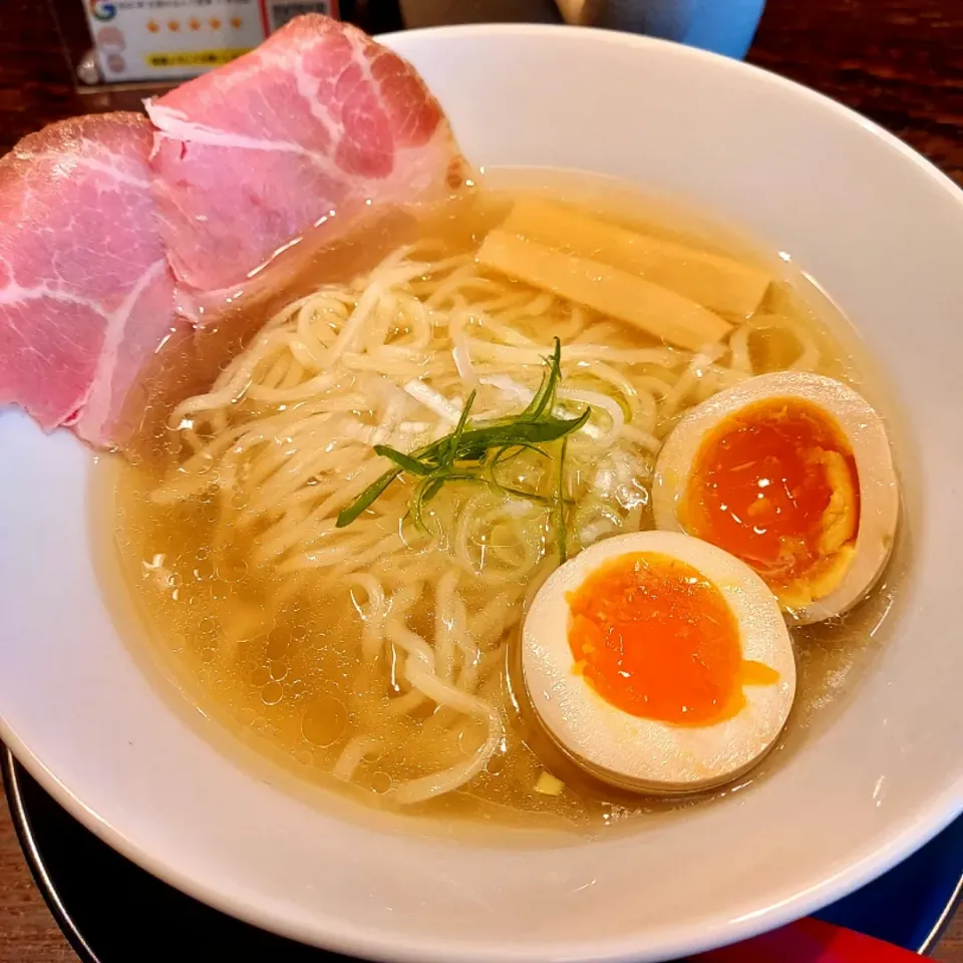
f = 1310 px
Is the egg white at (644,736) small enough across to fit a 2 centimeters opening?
nope
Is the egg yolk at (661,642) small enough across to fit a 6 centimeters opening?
yep
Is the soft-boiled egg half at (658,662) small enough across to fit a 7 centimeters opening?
yep
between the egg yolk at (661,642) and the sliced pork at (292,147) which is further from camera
The sliced pork is deeper.
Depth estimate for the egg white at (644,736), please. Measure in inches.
Its depth is about 8.4 inches.
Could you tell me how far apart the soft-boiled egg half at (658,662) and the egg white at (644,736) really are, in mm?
Somewhere around 13 millimeters.
